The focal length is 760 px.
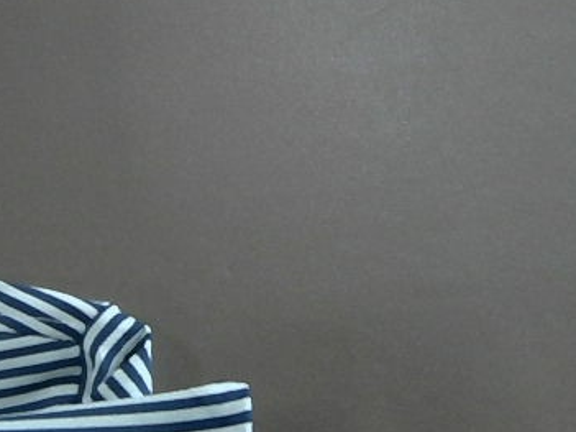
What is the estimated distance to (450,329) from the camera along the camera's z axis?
0.833ft

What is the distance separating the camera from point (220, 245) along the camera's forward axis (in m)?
0.258

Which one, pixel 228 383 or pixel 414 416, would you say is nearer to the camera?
pixel 228 383

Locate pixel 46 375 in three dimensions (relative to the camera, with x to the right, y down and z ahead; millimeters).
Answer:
(-77, 51, 242)

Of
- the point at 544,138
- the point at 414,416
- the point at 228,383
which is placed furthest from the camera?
the point at 544,138

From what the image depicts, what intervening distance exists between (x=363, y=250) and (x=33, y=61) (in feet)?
0.453

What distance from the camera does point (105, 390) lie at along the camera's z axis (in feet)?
0.781

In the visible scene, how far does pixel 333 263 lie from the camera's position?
0.258 meters

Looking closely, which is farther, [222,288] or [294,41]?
[294,41]

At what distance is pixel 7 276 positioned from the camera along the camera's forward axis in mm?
254

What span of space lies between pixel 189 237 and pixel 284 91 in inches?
2.48

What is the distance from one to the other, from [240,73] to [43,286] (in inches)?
4.02

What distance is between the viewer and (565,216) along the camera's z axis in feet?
0.864

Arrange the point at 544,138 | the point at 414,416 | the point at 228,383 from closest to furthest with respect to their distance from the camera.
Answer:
the point at 228,383 < the point at 414,416 < the point at 544,138

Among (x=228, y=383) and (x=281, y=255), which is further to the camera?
(x=281, y=255)

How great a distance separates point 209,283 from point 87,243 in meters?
0.044

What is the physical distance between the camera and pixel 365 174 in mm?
265

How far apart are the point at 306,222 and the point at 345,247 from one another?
0.016 meters

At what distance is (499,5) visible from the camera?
0.281 m

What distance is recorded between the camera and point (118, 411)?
8.86 inches

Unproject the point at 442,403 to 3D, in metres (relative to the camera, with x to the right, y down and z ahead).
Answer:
(0.048, 0.059, 0.249)

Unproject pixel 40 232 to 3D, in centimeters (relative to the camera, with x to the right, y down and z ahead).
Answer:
(-8.5, 0.6, 25.7)
